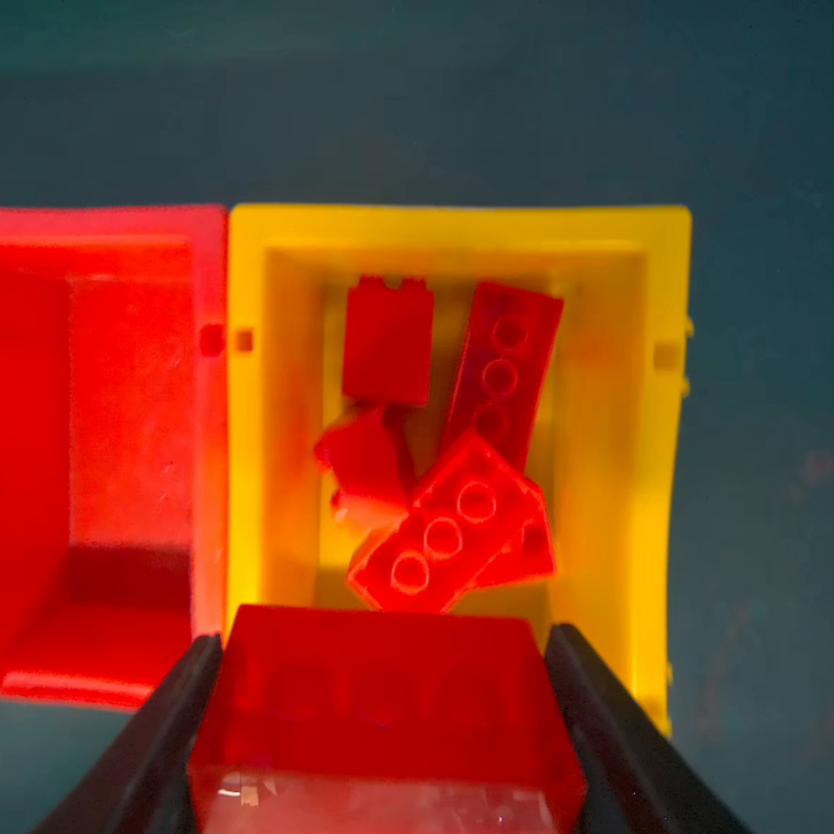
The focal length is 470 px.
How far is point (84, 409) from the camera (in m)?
0.217
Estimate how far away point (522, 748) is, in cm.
6.6
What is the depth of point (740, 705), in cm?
19.8
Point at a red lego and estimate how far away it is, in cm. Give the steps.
Location: (386, 346)
Endpoints: (345, 338), (431, 343)
Apparent size = √((431 − 345)² + (343 − 338)²) = 86 px
Actual size ≈ 3.1 cm
Depth = focal length × actual size / apparent size = 470 × 3.1 / 86 = 16.9 cm
